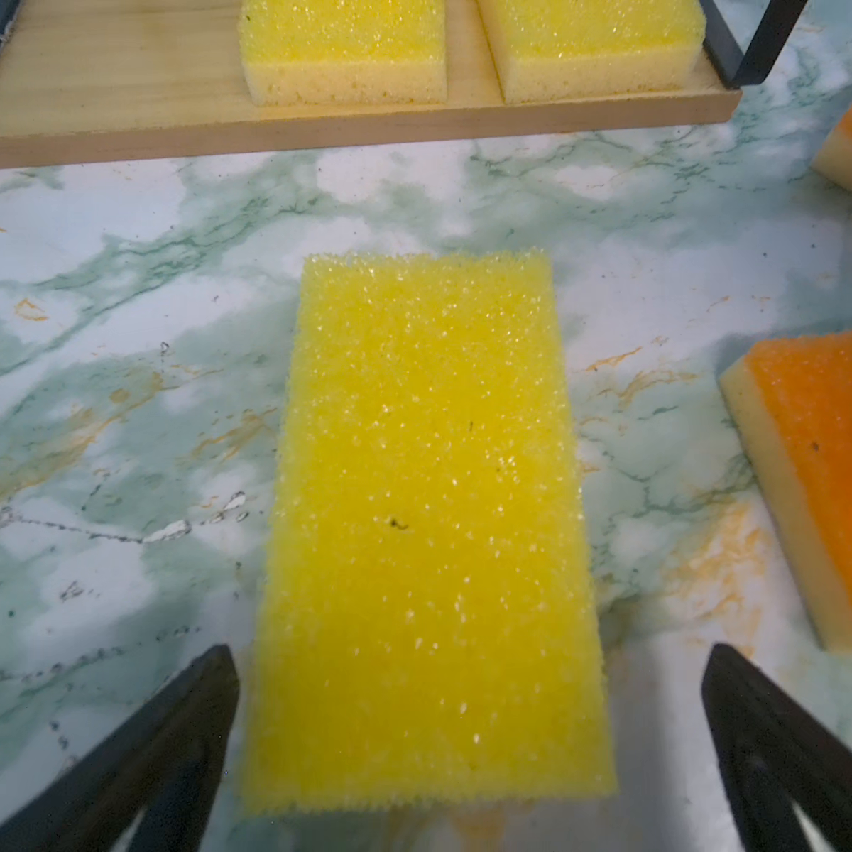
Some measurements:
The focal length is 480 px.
Q1. If the robot shifts sideways to the camera's right, does it go away from or toward the bottom board at (118, 78)? Answer in JSON.
A1. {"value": "away from"}

Q2. Does the bottom board at (118, 78) appear somewhere other than left of the photo's centre? Answer in JSON.
A2. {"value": "no"}

